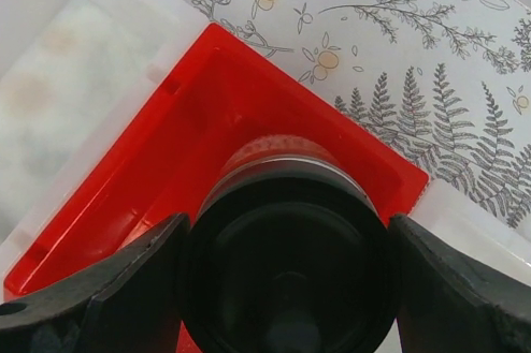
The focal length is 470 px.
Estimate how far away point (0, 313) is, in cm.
7.3
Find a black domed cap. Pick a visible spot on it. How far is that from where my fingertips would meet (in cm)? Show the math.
Where the fingertips would meet: at (289, 222), depth ≈ 14.9 cm
Black domed cap: at (288, 282), depth ≈ 12.0 cm
Ahead = object depth - fingertip depth = 12.0 - 14.9 = -2.9 cm
Right of the fingertips ≈ 0.0 cm
Down from the fingertips ≈ 1.2 cm
Distance = sqrt(ahead^2 + right^2 + down^2) = sqrt((-2.9)^2 + 0.0^2 + 1.2^2) = 3.1 cm
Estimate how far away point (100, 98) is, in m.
0.278
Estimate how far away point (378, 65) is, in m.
0.292
